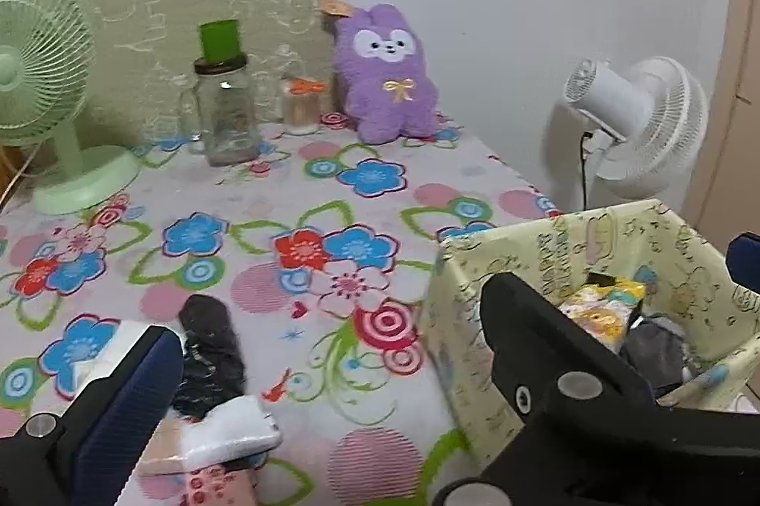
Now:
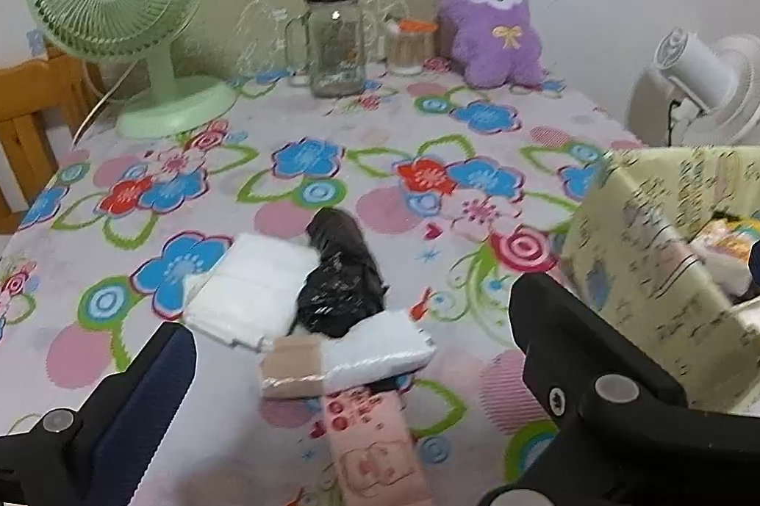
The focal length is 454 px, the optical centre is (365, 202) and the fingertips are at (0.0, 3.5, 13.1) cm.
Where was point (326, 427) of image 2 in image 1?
[189, 500]
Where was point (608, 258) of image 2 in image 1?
[448, 344]
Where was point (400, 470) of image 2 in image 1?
out of view
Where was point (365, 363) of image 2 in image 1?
[218, 446]
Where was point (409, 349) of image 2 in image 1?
[256, 434]
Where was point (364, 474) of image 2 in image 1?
out of view
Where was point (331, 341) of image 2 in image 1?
[190, 425]
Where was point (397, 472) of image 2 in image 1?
out of view
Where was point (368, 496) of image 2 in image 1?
out of view
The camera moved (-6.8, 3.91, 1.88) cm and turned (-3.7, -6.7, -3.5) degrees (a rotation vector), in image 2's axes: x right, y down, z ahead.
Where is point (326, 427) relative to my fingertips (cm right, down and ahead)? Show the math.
In image 1: (189, 500)
Lens distortion: too large to triangulate
Depth by eye ~ 21.9 cm
Right of the camera ~ -2.1 cm
Down from the camera ~ 12.0 cm
From the fingertips = (right, down, depth) - fingertips = (-2.1, 12.0, 21.9) - (0.0, 3.5, 13.1) = (-2.1, 8.5, 8.8) cm
Between the fingers? no
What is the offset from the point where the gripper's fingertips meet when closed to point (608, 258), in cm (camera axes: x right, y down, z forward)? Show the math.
In image 1: (448, 344)
Lens distortion: too large to triangulate
Depth by eye ~ 24.0 cm
Right of the camera ~ 14.4 cm
Down from the camera ~ 3.4 cm
From the fingertips = (right, down, depth) - fingertips = (14.4, 3.4, 24.0) - (0.0, 3.5, 13.1) = (14.4, -0.1, 10.9) cm
Between the fingers? no
